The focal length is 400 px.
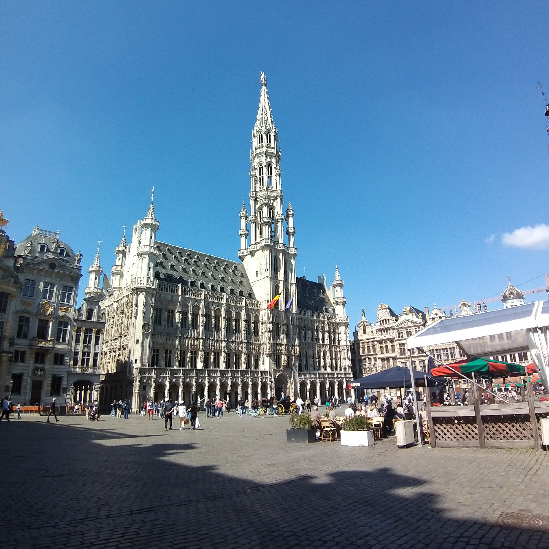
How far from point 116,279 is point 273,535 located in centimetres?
6225

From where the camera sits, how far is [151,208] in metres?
57.7

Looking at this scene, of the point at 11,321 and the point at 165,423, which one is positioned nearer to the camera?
the point at 165,423

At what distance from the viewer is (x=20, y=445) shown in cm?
1689

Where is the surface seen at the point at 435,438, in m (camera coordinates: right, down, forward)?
(6.19, 6.31, 15.31)

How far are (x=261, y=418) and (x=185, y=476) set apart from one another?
1026 inches

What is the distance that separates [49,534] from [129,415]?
40872 mm

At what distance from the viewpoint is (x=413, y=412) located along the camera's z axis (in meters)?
24.0

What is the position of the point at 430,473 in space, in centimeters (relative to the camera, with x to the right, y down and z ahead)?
(407, 518, 1036)

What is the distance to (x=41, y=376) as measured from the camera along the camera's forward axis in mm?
40312

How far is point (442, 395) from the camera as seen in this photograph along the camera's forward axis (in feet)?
103

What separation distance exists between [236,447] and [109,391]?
45.1 m

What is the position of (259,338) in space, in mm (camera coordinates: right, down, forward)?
(-2491, 10679, 66312)

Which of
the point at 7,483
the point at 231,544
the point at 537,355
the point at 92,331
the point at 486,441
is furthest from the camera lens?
the point at 92,331

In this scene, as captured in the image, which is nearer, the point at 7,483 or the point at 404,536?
the point at 404,536

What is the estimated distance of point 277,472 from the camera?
441 inches

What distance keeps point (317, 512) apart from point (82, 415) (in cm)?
4122

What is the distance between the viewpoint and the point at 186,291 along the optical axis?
58.2 m

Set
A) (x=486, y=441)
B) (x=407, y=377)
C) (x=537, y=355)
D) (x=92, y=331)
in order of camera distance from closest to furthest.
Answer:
(x=537, y=355)
(x=486, y=441)
(x=407, y=377)
(x=92, y=331)

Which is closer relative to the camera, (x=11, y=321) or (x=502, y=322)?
(x=502, y=322)

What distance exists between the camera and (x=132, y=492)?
9.15m

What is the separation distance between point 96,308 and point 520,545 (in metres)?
55.0

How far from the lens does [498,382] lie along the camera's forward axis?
64.1 m
